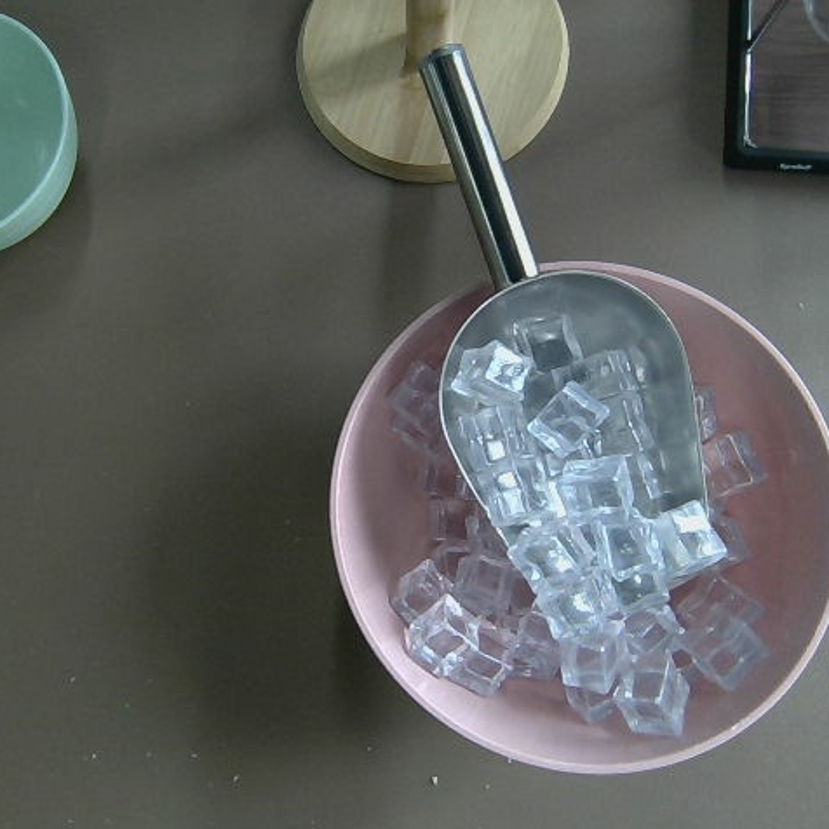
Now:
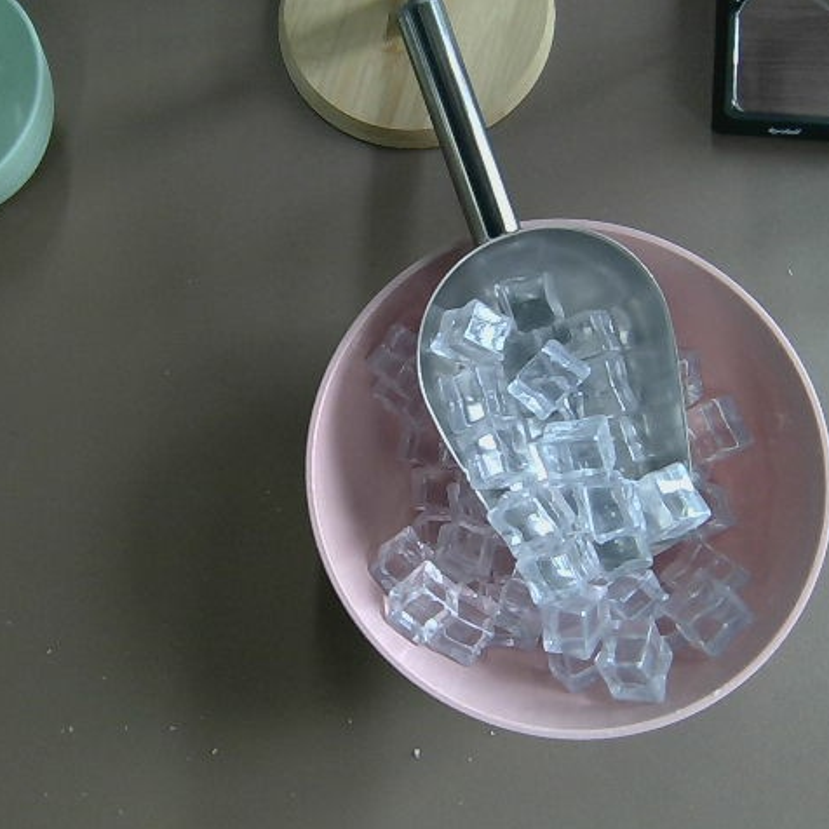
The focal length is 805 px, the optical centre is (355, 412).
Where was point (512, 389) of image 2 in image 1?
[532, 428]
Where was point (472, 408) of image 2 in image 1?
[492, 446]
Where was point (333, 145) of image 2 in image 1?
[351, 179]
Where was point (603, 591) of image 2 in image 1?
[620, 625]
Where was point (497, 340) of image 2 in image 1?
[516, 380]
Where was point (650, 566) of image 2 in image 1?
[667, 601]
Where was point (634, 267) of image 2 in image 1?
[651, 309]
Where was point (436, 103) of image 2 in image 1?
[459, 154]
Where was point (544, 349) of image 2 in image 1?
[563, 389]
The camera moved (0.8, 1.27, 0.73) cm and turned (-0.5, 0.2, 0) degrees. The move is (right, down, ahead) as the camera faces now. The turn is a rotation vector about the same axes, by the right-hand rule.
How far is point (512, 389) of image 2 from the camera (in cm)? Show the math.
Same point in image 1: (532, 428)
Lens distortion: small
Without the rotation = (532, 428) rotated by (0.5, -0.2, 0) degrees = (529, 421)
Shift in y = 421 - 389 = 32 px
Pixels from centre = 421 - 412 = 9 px
Depth = (focal length * move down - pixels from centre * move ahead) / shift = (805 * 1.27 - 9 * 0.73) / 32 = (1022.35 - 6.57) / 32 = 1015.78 / 32 = 31.7 cm
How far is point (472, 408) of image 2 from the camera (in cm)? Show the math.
Same point in image 1: (492, 446)
Lens distortion: small
Without the rotation = (492, 446) rotated by (0.5, -0.2, 0) degrees = (489, 439)
Shift in y = 439 - 408 = 31 px
Pixels from centre = 439 - 412 = 27 px
Depth = (focal length * move down - pixels from centre * move ahead) / shift = (805 * 1.27 - 27 * 0.73) / 31 = (1022.35 - 19.71) / 31 = 1002.64 / 31 = 32.3 cm
